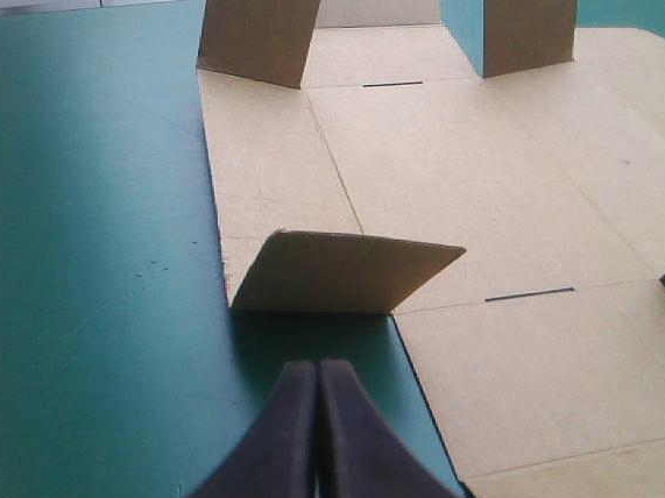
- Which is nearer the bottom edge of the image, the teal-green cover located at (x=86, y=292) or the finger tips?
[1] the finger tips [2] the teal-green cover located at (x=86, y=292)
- [1]
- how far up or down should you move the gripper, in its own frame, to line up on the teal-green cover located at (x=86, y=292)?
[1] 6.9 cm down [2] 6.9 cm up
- [1]
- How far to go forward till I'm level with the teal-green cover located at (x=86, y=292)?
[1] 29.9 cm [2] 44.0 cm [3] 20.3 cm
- [3]
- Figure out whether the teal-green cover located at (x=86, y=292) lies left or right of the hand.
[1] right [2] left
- [2]
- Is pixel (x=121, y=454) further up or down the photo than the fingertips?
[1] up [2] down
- [2]
